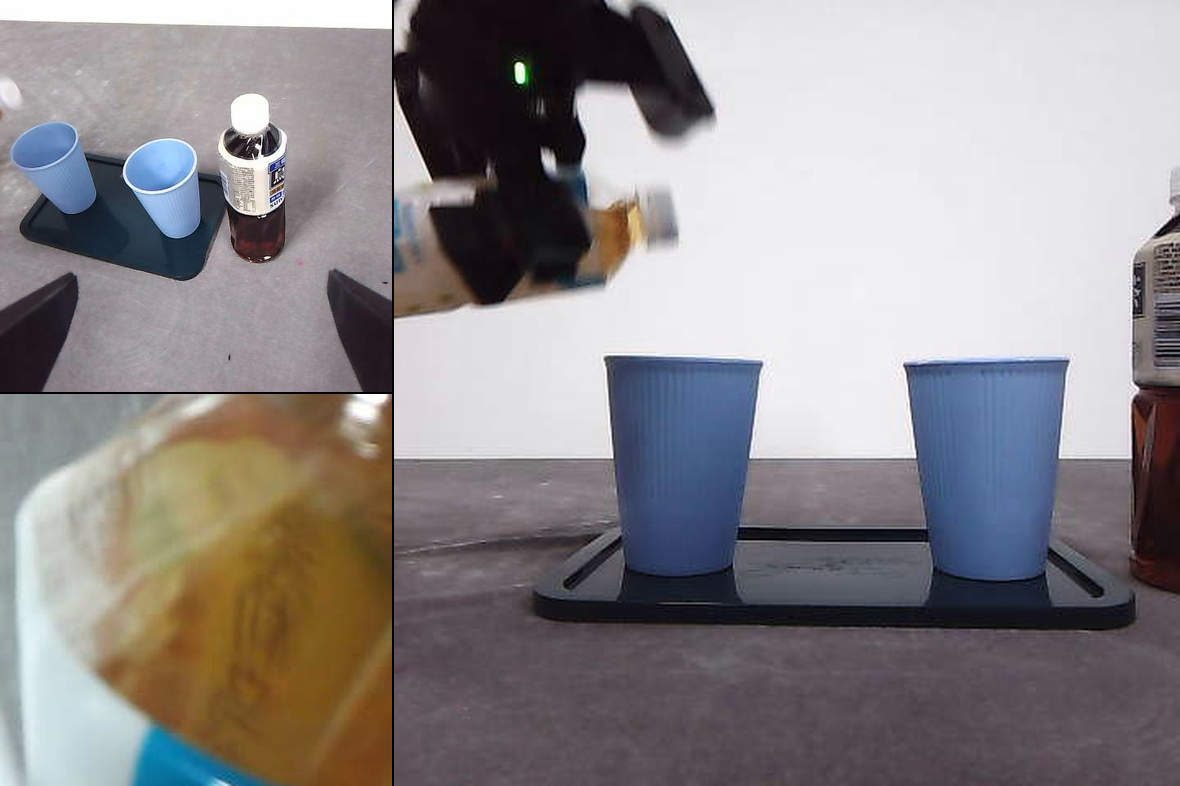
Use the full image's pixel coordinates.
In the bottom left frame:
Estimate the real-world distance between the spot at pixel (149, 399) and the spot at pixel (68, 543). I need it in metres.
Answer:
I get 0.172 metres.
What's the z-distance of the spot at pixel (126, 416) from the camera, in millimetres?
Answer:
Around 489 millimetres.
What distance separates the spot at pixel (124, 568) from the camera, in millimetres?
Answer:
303 millimetres.
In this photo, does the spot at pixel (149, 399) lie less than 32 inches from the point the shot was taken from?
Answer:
yes
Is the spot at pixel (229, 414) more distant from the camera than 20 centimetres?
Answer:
yes
